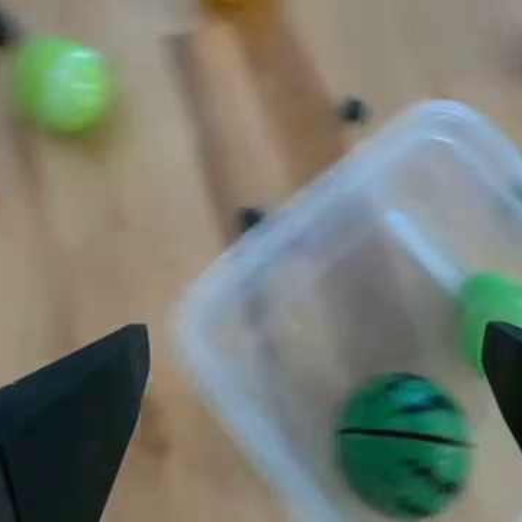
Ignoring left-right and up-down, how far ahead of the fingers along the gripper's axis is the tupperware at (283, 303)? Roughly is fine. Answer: About 0.14 meters
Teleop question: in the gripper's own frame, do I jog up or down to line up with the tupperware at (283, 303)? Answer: Down
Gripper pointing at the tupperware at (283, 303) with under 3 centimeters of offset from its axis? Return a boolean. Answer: False
